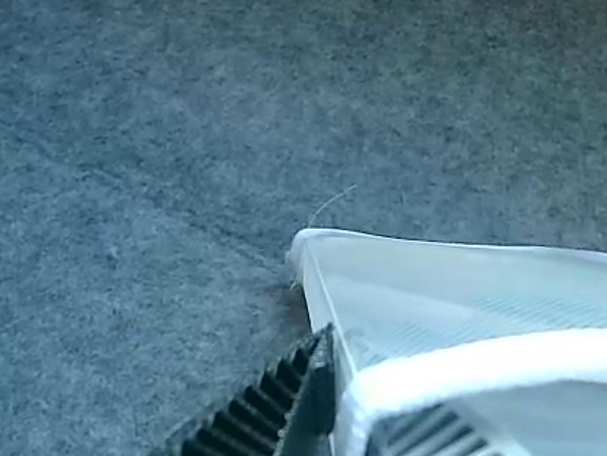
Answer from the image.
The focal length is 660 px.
How far does the camera sit from pixel column 508, row 18?
A: 0.374 metres B: 0.655 metres
A: 0.374 metres
How much distance separates the camera from pixel column 153, row 13?
A: 0.370 metres B: 0.177 metres
A: 0.370 metres
what depth is pixel column 396, row 113 at
A: 0.085 metres B: 0.171 metres C: 0.702 metres D: 0.347 metres
D: 0.347 metres
Given 0.16 metres, is pixel column 264, row 421 nearer the camera than that?
A: No B: Yes
B: Yes
In this picture, how far from the camera is pixel column 433, row 178?
A: 1.369 metres B: 0.674 metres C: 0.163 metres D: 0.332 metres
D: 0.332 metres
I want to know how far pixel column 85, row 91 is from the camera.
A: 0.216 metres B: 0.349 metres
B: 0.349 metres
